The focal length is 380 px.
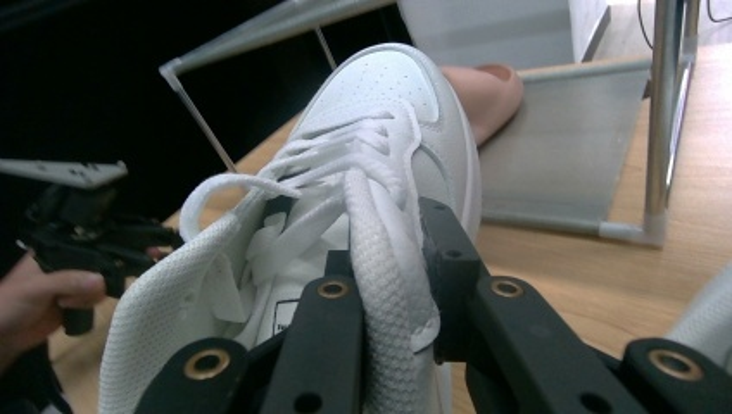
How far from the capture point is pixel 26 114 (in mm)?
973

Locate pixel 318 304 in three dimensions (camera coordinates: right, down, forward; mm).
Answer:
(-9, 18, 69)

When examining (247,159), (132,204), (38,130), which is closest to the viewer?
(247,159)

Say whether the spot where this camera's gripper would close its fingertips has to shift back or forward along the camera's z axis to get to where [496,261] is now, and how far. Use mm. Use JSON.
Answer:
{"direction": "forward", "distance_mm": 165}

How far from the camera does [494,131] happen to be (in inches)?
15.73

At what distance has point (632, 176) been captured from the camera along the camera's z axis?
11.44 inches

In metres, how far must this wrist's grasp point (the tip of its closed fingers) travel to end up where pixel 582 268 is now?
0.19

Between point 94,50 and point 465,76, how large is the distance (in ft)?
3.73

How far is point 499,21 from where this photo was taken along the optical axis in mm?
1633

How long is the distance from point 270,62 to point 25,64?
0.73 m

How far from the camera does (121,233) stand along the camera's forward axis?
35.5 centimetres

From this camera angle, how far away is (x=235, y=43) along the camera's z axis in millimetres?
344

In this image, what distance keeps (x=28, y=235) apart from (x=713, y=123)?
56.8cm

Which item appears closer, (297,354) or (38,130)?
(297,354)

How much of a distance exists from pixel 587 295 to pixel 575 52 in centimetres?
169.5

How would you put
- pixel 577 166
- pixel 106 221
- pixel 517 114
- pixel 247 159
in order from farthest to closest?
pixel 247 159, pixel 517 114, pixel 106 221, pixel 577 166

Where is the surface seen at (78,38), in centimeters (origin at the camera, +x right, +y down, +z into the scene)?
(-78.7, -45.9, 102.3)

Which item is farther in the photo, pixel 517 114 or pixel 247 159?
pixel 247 159

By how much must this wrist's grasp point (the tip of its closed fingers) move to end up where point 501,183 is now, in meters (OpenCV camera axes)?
(0.115, -0.027, 0.228)

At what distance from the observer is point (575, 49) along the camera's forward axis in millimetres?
1573

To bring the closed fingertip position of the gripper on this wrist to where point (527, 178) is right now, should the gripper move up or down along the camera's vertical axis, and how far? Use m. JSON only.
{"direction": "up", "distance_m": 0.031}

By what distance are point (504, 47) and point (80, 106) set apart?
1634mm

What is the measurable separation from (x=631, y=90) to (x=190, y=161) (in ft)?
4.11

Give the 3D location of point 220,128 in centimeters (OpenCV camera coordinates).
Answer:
(-50.9, -27.2, 131.8)

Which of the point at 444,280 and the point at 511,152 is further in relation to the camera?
the point at 511,152

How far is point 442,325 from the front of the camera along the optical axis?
0.08 m

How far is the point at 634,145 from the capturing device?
316 mm
